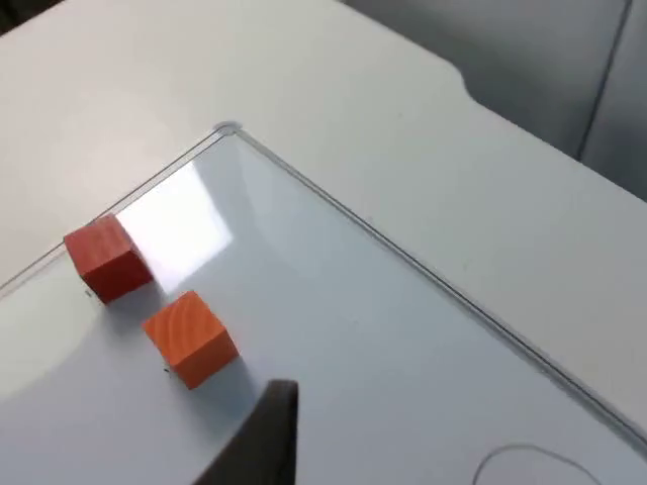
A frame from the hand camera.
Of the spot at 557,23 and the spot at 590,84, the spot at 590,84 is lower.
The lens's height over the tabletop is 0.47 m.
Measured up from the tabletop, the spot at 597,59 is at 0.06 m.
